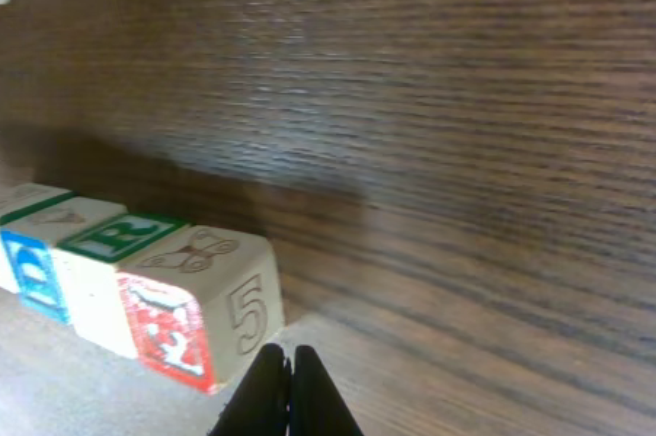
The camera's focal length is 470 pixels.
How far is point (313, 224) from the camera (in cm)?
11.9
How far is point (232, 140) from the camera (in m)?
0.125
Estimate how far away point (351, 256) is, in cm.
11.6
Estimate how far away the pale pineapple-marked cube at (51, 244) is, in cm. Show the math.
True span: about 3.8 cm
Opposite edges: (22, 301), (75, 198)
Span in pixels = sqrt((75 - 22)^2 + (301 - 198)^2) = 116 px
Depth = focal length * true span / span in pixels = 470 * 3.8 / 116 = 15.4 cm
